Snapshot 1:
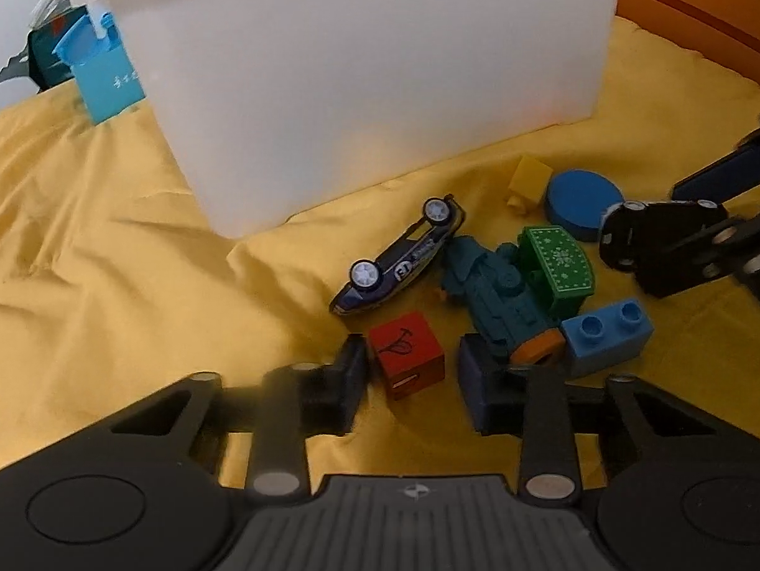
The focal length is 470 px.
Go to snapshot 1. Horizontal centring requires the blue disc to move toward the left.
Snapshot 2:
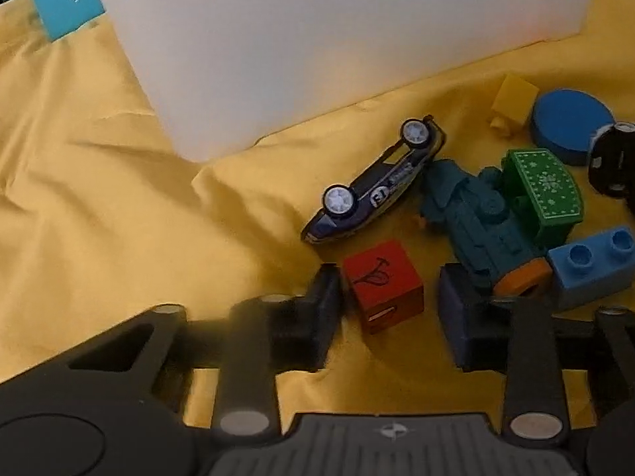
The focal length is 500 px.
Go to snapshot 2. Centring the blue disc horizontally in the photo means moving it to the left.
